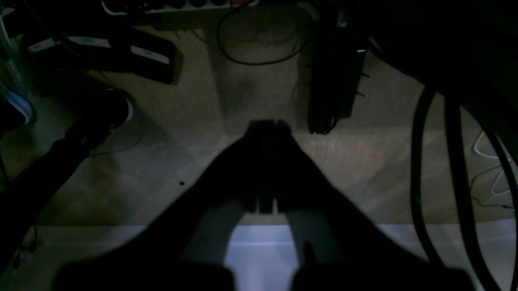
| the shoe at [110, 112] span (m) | 0.198 |
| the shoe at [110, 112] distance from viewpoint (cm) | 65.8 |
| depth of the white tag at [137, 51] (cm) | 55.6 |
